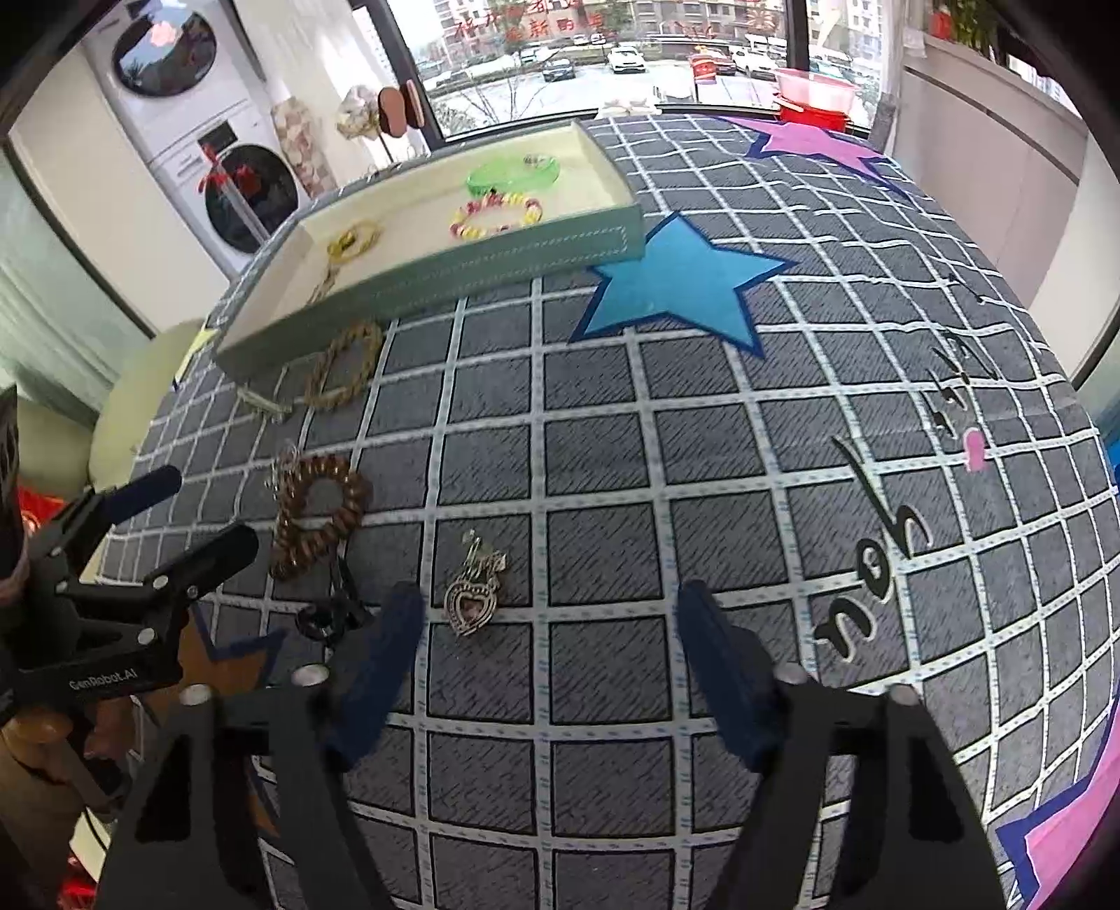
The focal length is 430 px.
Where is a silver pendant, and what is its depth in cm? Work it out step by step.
Pixel: (472, 595)
Opposite edges: (460, 636), (488, 545)
Apparent size = sqrt((488 - 460)^2 + (636 - 545)^2) = 95 px
Actual size: about 3.3 cm
Distance from the camera = focal length * actual size / apparent size = 430 * 3.3 / 95 = 14.9 cm
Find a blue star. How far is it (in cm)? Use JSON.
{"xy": [686, 279], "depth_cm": 19.7}
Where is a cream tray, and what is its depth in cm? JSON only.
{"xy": [418, 267], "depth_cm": 19.9}
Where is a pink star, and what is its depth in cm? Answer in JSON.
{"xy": [775, 143], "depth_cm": 27.7}
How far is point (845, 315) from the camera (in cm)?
16.6
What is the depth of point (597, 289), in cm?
20.5
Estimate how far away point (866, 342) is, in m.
0.156
